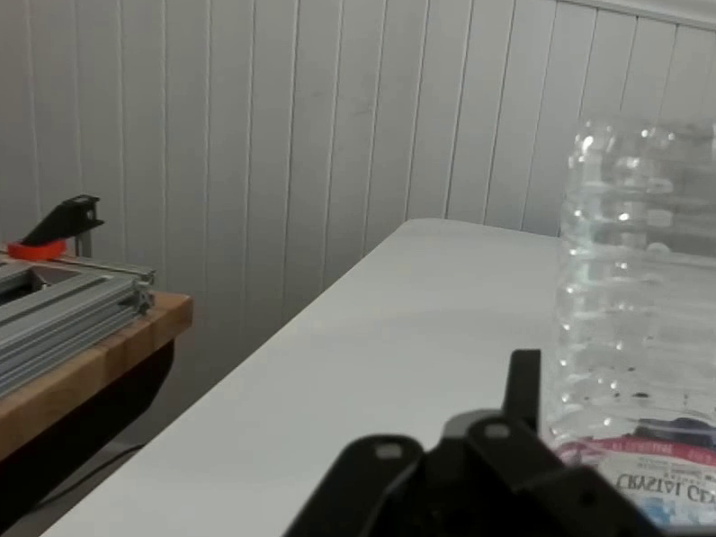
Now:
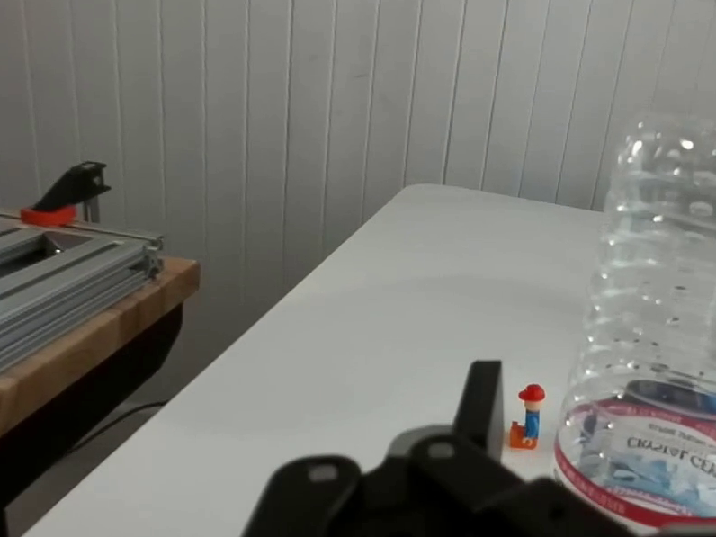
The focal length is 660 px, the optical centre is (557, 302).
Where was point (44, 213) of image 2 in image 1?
[32, 247]
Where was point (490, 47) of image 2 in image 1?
[492, 83]
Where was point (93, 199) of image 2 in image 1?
[85, 233]
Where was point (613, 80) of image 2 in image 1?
[616, 115]
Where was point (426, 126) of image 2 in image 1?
[429, 161]
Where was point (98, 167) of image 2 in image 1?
[91, 201]
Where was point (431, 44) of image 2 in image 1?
[433, 81]
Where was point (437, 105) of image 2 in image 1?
[439, 141]
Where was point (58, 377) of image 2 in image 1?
[35, 418]
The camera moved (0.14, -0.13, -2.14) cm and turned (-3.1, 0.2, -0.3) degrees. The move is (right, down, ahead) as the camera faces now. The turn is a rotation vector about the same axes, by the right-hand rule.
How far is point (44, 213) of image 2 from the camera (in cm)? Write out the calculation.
In image 1: (32, 247)
Lens distortion: small
Without the rotation = (32, 247) rotated by (3.1, -0.2, 0.3) degrees = (25, 208)
Disparity in x = 25 - 44 = -19 px
Pixels from centre = 25 - 557 = -532 px
Depth = (focal length * move right - pixels from centre * move ahead) / disparity = (660 * 0.14 - (-532) * (-2.14)) / (-19) = (92.4 - 1138.48) / (-19) = -1046.08 / (-19) = 55.1 cm
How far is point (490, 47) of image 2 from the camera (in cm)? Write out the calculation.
In image 1: (492, 83)
Lens distortion: small
Without the rotation = (492, 83) rotated by (3.1, -0.2, 0.3) degrees = (490, 42)
Disparity in y = 42 - 47 = -5 px, too small to triangulate
Depth by eye ~ 131.7 cm
